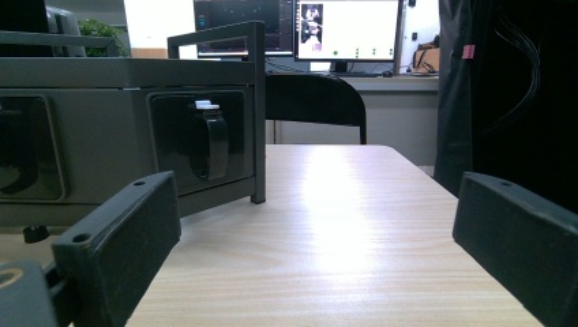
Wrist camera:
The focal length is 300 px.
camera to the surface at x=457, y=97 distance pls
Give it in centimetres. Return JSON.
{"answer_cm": 121.4}

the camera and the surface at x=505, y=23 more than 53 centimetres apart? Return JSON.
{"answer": true}

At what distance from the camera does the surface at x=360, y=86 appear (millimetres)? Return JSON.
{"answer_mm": 1555}

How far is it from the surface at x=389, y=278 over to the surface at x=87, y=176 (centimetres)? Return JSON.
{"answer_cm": 20.9}

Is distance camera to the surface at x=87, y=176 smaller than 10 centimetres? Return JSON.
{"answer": false}

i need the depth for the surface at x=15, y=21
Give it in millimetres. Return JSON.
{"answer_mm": 1202}

